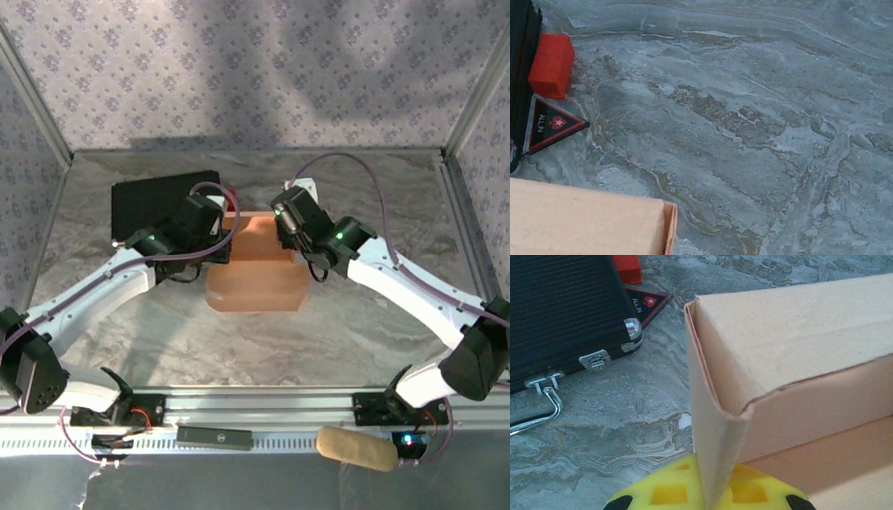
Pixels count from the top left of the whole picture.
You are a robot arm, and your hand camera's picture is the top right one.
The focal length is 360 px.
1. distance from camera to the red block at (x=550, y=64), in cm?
36.0 cm
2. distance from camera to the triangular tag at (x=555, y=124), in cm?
36.0 cm
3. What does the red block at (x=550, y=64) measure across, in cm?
3.9 cm
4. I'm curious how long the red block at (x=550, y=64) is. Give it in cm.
6.7 cm
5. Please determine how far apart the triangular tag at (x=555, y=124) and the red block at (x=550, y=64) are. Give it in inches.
2.4 in
